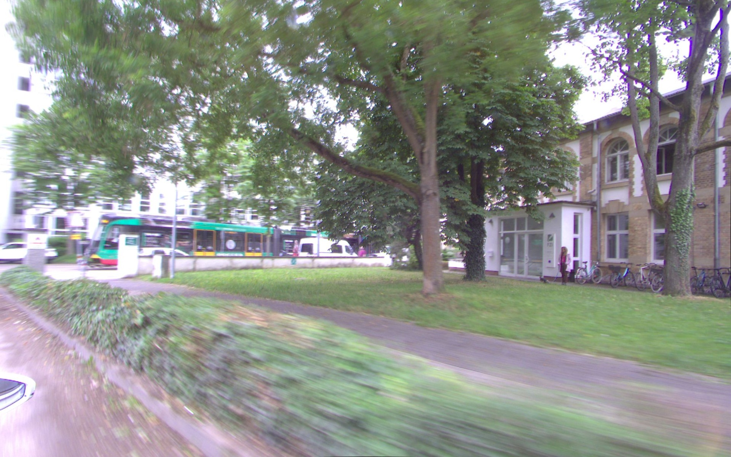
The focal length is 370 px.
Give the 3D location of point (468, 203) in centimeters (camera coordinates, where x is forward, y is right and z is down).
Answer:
(1301, 356, -107)

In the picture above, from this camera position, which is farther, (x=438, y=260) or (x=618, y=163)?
(x=618, y=163)

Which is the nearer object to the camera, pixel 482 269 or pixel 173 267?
pixel 173 267

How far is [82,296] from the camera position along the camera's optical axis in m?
5.47

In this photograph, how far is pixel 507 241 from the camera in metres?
21.6

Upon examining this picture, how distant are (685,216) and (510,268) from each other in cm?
1362

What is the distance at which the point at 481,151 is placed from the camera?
13569mm

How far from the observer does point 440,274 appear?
8823 millimetres

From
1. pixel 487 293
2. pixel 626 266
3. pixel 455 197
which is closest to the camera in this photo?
pixel 487 293

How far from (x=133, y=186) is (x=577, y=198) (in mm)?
19709

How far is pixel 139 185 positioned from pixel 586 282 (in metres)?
18.0

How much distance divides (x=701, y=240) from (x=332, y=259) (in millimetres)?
18795

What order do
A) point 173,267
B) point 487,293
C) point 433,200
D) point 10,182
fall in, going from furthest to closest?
point 10,182, point 173,267, point 487,293, point 433,200

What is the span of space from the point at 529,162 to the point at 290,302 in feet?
31.7

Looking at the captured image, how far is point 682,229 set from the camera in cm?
1019

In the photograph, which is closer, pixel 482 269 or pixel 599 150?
pixel 482 269

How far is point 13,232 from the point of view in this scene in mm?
38278

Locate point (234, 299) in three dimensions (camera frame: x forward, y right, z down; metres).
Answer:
(9.21, -3.24, 1.51)

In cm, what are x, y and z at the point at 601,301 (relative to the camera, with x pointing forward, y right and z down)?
(957, 604, 162)

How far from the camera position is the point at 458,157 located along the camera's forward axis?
14994 millimetres

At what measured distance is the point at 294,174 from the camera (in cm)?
1400

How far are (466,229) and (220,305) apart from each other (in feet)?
33.8

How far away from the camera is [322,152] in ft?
32.1
